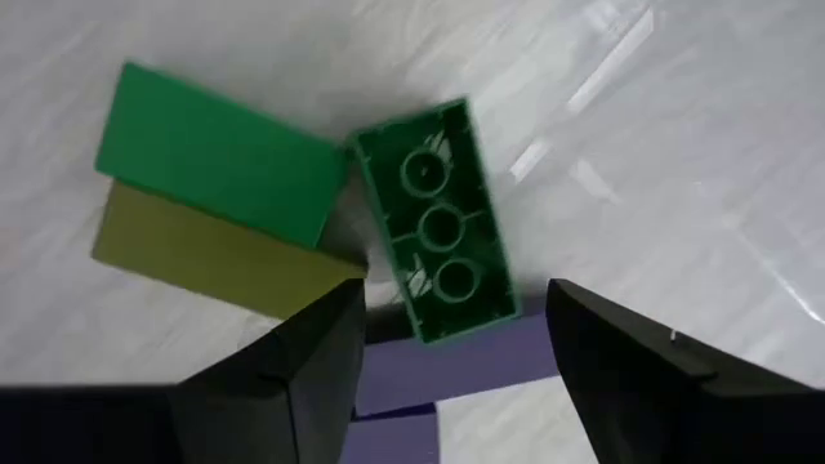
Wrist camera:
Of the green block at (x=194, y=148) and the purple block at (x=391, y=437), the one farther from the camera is the purple block.
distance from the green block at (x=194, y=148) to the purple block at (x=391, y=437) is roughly 4 inches
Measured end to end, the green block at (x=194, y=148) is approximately 2 inches.
